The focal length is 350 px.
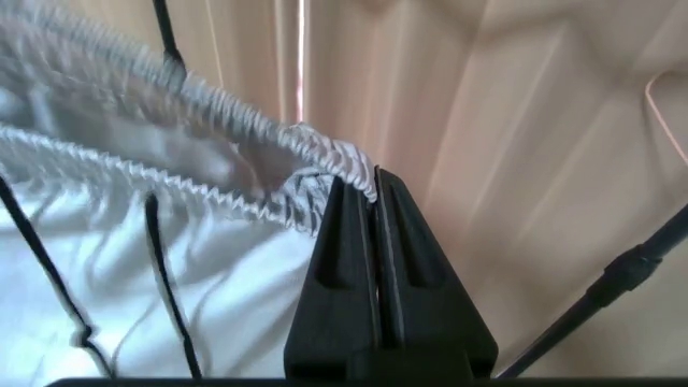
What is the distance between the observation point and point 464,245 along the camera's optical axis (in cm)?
75.3

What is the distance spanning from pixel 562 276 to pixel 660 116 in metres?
0.343

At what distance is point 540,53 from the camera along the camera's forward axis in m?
0.436

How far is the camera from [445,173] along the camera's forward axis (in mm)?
658

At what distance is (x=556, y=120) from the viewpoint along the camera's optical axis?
481mm

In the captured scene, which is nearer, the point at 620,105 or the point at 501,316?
the point at 620,105

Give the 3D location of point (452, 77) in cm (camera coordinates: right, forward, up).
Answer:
(16.8, 52.6, 17.5)

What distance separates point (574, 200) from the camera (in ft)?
1.794

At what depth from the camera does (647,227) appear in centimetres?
52.2

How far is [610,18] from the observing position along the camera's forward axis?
0.382 m

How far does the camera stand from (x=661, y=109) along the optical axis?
0.416m

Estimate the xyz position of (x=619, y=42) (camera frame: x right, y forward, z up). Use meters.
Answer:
(0.316, 0.390, 0.171)

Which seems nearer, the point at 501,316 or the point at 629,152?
the point at 629,152

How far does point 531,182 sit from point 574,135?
0.341 ft

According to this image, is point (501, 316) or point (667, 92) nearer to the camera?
point (667, 92)

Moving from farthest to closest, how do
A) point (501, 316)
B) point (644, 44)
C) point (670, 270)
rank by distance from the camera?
point (501, 316), point (670, 270), point (644, 44)

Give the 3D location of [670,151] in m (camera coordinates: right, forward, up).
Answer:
(0.423, 0.443, 0.055)

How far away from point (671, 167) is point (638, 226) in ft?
0.371

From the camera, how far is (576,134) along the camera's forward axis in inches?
18.87

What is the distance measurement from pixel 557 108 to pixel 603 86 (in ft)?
0.183

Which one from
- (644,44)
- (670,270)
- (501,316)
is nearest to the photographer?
(644,44)

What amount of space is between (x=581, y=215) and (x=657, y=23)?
294mm

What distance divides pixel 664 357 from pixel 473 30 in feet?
2.395
